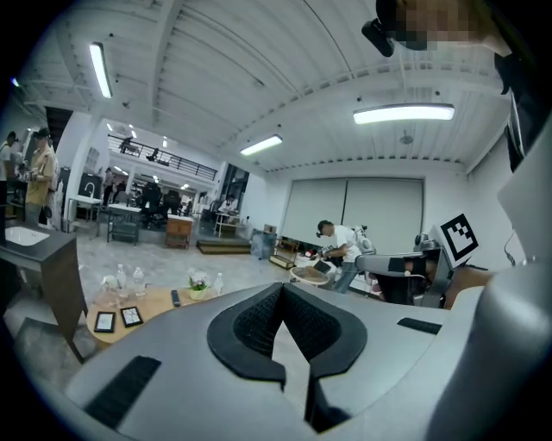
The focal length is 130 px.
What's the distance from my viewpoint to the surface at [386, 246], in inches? Its depth is about 91.2 in.
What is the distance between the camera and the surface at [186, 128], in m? About 2.375 m.
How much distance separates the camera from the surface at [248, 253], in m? It's 3.912 m away.
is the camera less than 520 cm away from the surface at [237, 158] Yes
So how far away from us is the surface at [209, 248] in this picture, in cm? Close to 314.6 cm.
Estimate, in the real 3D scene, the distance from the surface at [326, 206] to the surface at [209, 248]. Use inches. They're about 129.5 in apart.
